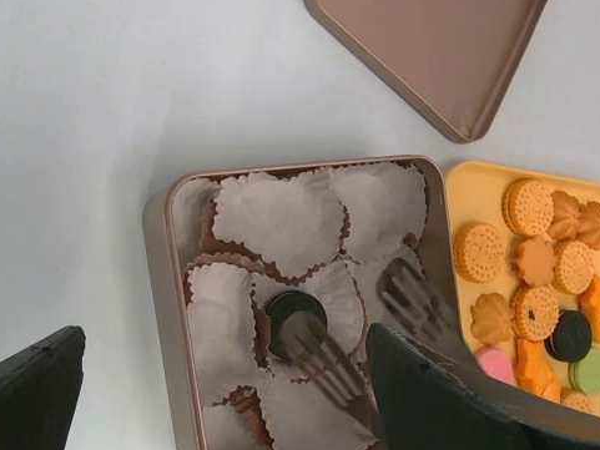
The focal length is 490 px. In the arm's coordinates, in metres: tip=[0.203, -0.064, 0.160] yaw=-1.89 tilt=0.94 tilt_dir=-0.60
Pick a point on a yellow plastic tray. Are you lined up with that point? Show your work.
Yellow plastic tray: pixel (477, 186)
Where the gripper would land if lowered vertically: (135, 309)
Error right in the picture ≈ 0.274 m
Error up in the picture ≈ 0.093 m
Picture right, in the arm's axes = (cos(yaw), sin(yaw)) = (cos(-1.89), sin(-1.89)) = (-0.314, -0.949)
Picture up, in the arm's axes = (-sin(yaw), cos(yaw)) = (0.949, -0.314)
Move = error right * picture right + error up * picture up = 0.274 * (-0.314, -0.949) + 0.093 * (0.949, -0.314) = (0.002, -0.289) m
Target = tip + move = (0.203, -0.064) + (0.002, -0.289) = (0.205, -0.353) m
Distance to move = sqrt(0.002^2 + (-0.289)^2) = 0.289 m
Lined up (within 0.02 m)? 0.289 >= 0.02, so no
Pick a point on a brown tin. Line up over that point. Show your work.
Brown tin: pixel (445, 38)
Where the gripper would land if lowered vertically: (135, 309)
Error right in the picture ≈ 0.240 m
Error up in the picture ≈ 0.206 m
Picture right, in the arm's axes = (cos(yaw), sin(yaw)) = (cos(-1.89), sin(-1.89)) = (-0.314, -0.949)
Picture up, in the arm's axes = (-sin(yaw), cos(yaw)) = (0.949, -0.314)
Move = error right * picture right + error up * picture up = 0.240 * (-0.314, -0.949) + 0.206 * (0.949, -0.314) = (0.120, -0.292) m
Target = tip + move = (0.203, -0.064) + (0.120, -0.292) = (0.323, -0.356) m
Distance to move = sqrt(0.120^2 + (-0.292)^2) = 0.316 m
Lined up already (within 0.02 m)? 0.316 >= 0.02, so no
